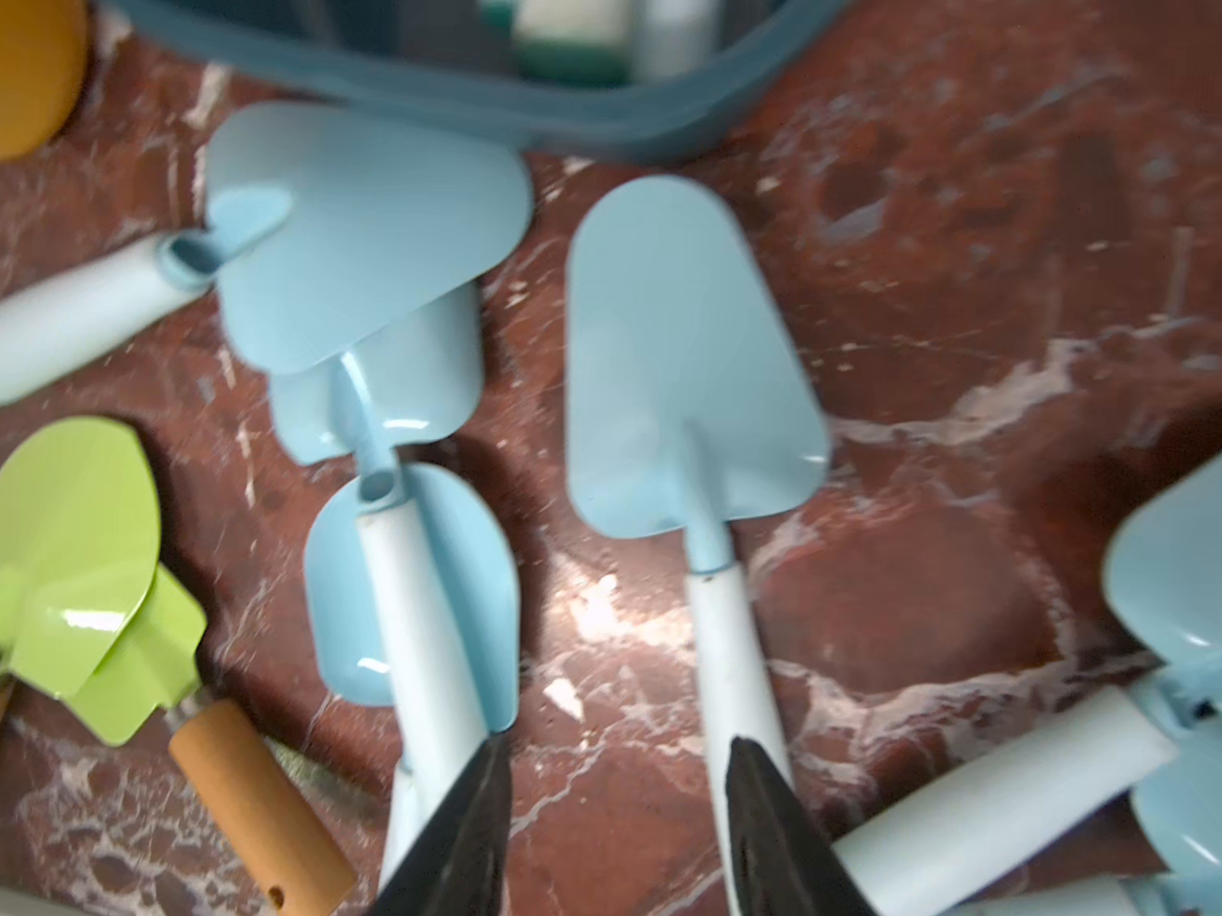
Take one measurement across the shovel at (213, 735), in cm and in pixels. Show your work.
Actual span ~ 12.2 cm
Edges: (118, 639), (355, 877)
Apparent span = sqrt((355 - 118)**2 + (877 - 639)**2) = 336 px
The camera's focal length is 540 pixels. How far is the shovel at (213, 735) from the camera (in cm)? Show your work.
Depth = focal length * actual span / apparent span = 540 * 12.2 / 336 = 19.6 cm
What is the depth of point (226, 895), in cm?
23.0
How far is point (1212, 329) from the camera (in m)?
0.137
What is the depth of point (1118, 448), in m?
0.146
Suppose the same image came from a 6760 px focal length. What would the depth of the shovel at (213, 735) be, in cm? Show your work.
Depth = focal length * actual span / apparent span = 6760 * 12.2 / 336 = 245.5 cm
